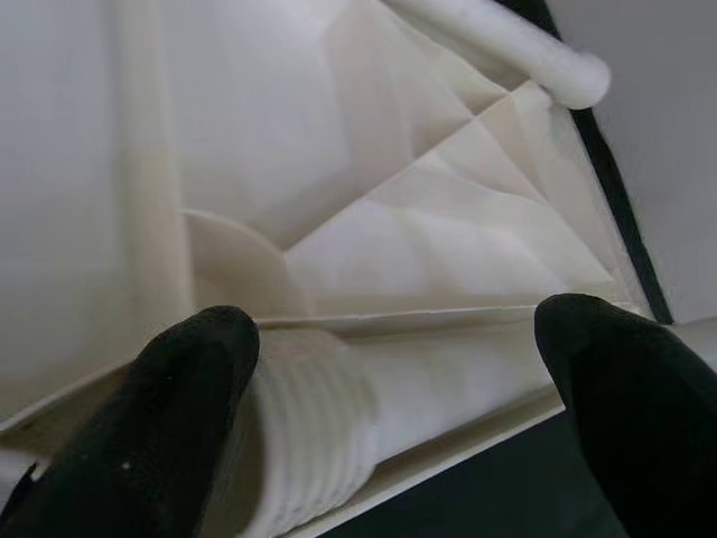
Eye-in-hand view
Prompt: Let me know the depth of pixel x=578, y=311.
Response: 0.089 meters

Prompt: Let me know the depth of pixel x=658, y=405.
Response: 0.064 meters

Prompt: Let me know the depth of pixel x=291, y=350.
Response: 0.105 meters

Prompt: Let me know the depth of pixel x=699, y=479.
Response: 0.060 meters

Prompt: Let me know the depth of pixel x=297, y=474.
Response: 0.091 meters

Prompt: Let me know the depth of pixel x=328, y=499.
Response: 0.101 meters

